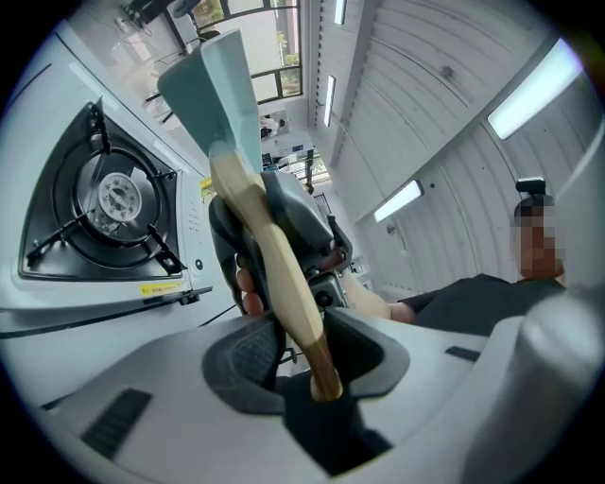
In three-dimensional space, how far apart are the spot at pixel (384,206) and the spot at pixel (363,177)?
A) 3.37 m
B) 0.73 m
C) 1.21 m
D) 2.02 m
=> C
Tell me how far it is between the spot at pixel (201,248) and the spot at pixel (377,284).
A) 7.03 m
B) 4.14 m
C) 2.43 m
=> B
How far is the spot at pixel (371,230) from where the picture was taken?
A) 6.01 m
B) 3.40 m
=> B
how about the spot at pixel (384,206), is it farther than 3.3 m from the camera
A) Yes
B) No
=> B
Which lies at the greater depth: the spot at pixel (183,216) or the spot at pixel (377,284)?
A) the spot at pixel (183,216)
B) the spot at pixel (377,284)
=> B
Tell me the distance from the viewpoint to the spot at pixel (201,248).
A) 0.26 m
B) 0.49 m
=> A
